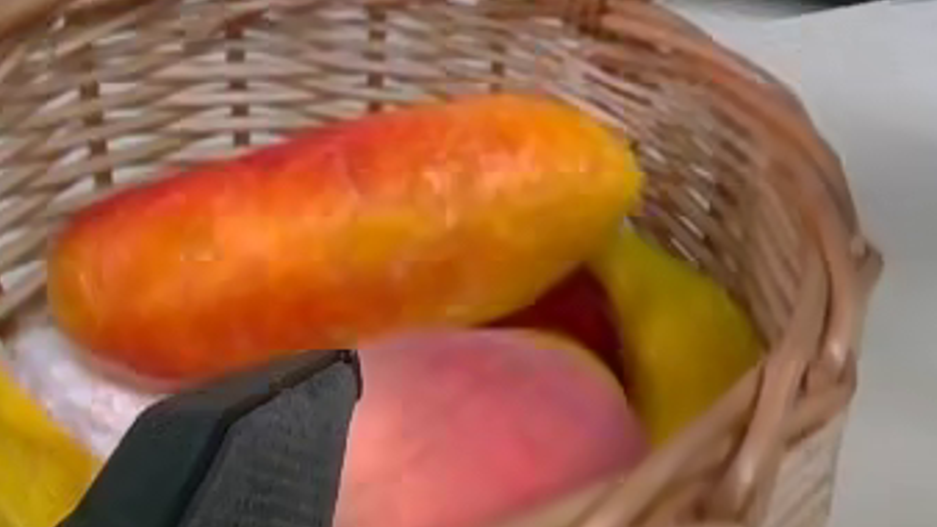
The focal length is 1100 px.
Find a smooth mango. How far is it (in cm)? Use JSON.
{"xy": [436, 214], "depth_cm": 20.6}
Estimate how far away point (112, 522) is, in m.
0.068
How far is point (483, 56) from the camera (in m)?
0.264
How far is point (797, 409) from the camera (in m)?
0.148
